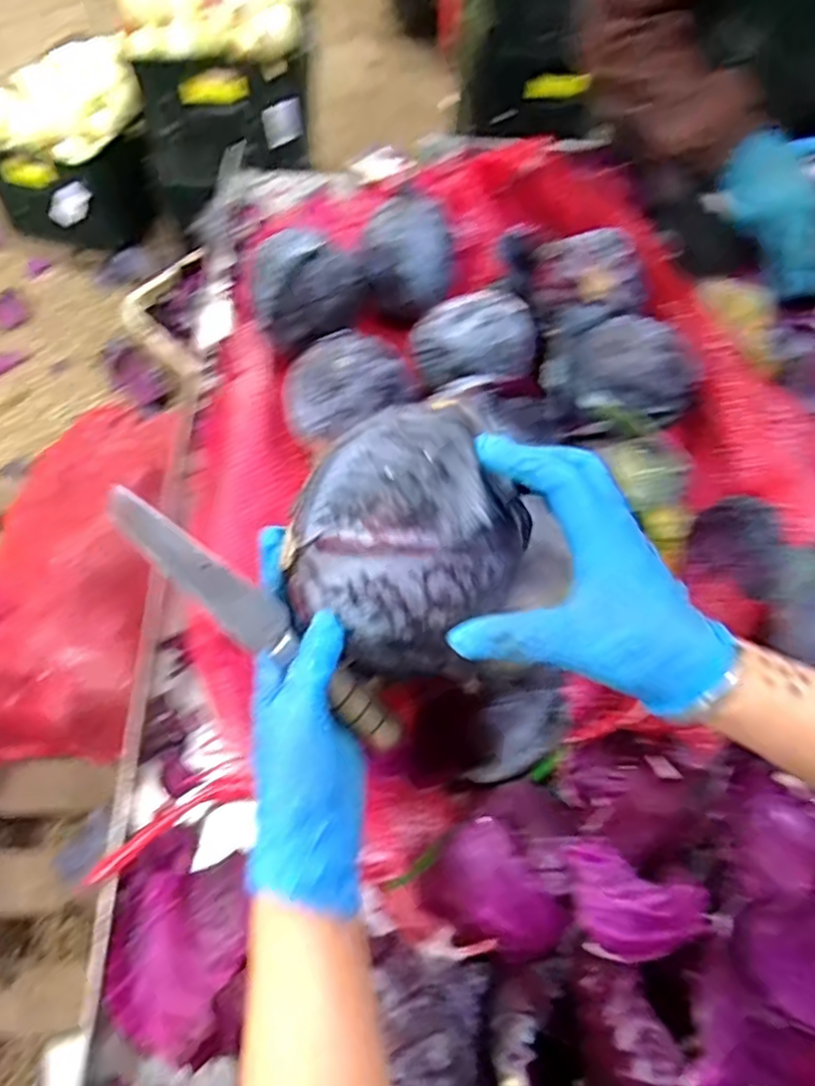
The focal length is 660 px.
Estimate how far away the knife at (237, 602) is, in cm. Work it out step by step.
Edge pixels: (109, 506), (400, 730)
True span across the line of sight ≈ 19.6 cm
Span in the image = √((400 - 109)² + (730 - 506)²) = 367 px
Depth = focal length × true span / span in the image = 660 × 19.6 / 367 = 35.2 cm
